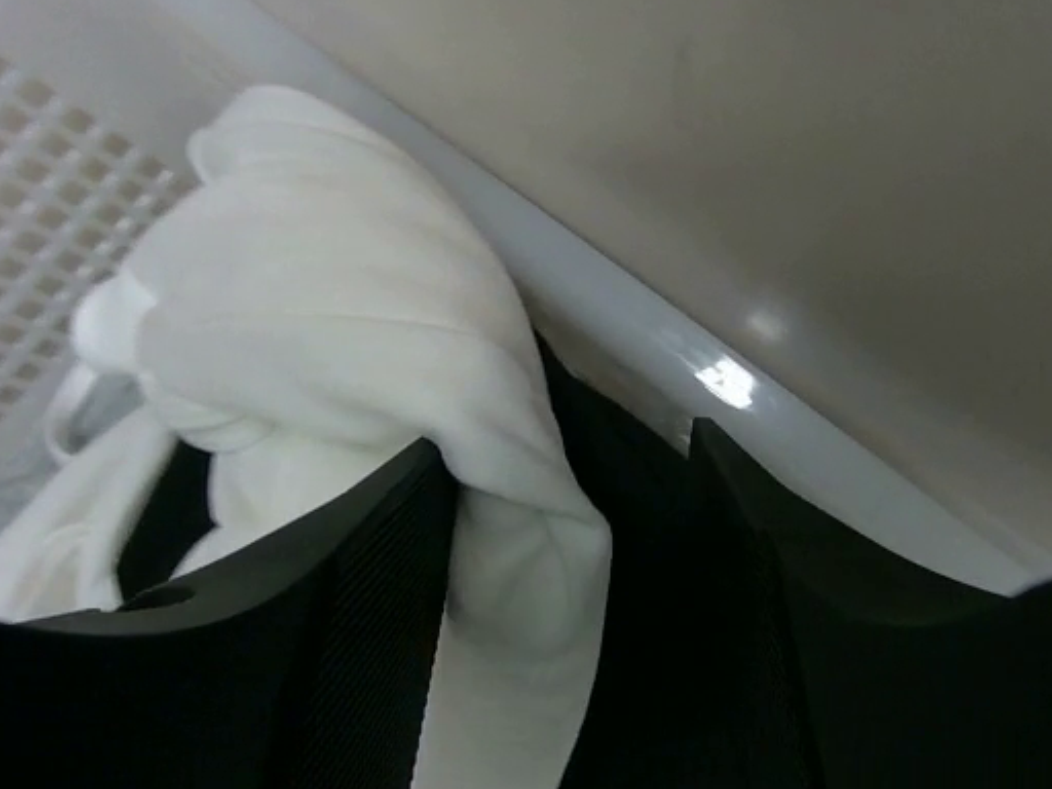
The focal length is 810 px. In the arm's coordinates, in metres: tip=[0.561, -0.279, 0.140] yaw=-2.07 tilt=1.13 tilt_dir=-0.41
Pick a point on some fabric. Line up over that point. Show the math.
Fabric: at (315, 317)
Where the gripper would land: (572, 440)
Offset right in the picture ≈ -0.042 m
Offset up in the picture ≈ 0.021 m
Picture right, in the arm's axes = (cos(yaw), sin(yaw)) = (cos(-2.07), sin(-2.07)) = (-0.479, -0.878)
Picture up, in the arm's axes = (-sin(yaw), cos(yaw)) = (0.878, -0.479)
Move = offset right × picture right + offset up × picture up = -0.042 × (-0.479, -0.878) + 0.021 × (0.878, -0.479) = (0.039, 0.027) m
Goal = tip + move = (0.561, -0.279) + (0.039, 0.027) = (0.600, -0.252) m
Distance to move = √(0.039² + 0.027²) = 0.047 m
Lined up before the move (within 0.02 m)? 0.047 ≥ 0.02, so no
